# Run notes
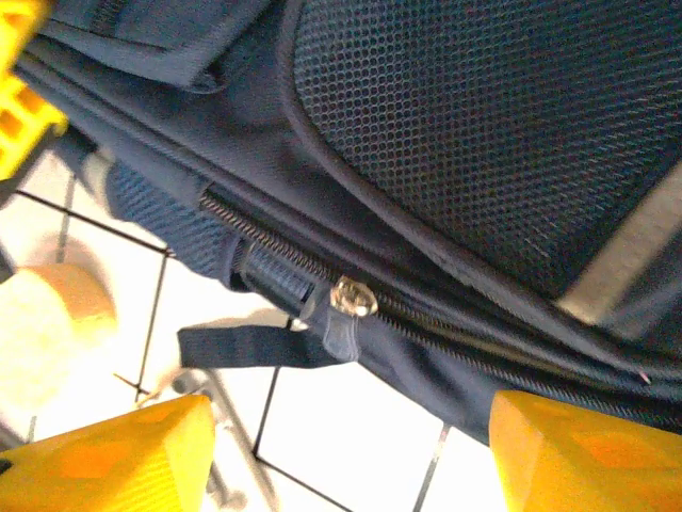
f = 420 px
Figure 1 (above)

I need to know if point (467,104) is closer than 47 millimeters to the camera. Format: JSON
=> {"result": false}
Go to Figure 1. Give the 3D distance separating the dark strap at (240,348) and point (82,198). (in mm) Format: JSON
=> {"result_mm": 169}
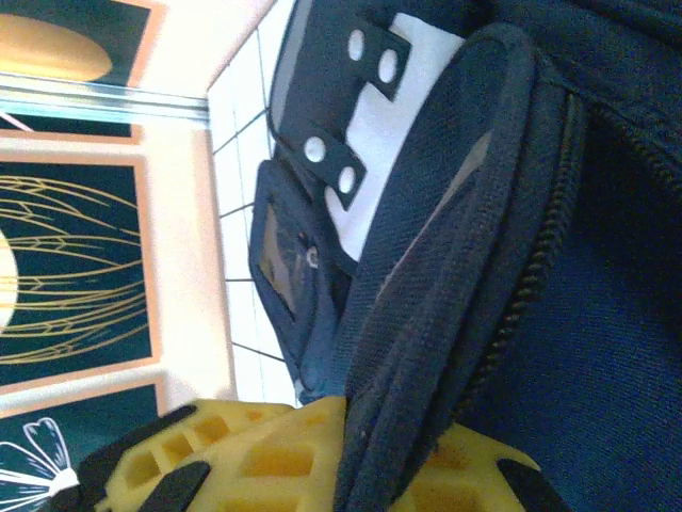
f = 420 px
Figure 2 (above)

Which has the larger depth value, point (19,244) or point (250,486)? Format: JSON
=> {"result": "point (19,244)"}
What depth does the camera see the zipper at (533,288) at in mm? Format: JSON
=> {"result_mm": 62}
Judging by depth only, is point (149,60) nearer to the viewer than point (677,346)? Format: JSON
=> {"result": false}
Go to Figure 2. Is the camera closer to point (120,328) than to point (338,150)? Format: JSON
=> {"result": false}
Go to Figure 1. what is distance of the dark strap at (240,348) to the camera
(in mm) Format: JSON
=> {"result_mm": 251}
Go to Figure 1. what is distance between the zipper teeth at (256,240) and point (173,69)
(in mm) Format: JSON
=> {"result_mm": 54}
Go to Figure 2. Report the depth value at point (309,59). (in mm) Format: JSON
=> {"result_mm": 264}
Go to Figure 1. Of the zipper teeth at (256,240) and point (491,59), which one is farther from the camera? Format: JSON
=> {"result": "zipper teeth at (256,240)"}
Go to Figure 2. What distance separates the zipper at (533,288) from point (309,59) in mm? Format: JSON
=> {"result_mm": 246}
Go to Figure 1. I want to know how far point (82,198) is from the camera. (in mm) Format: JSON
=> {"result_mm": 304}
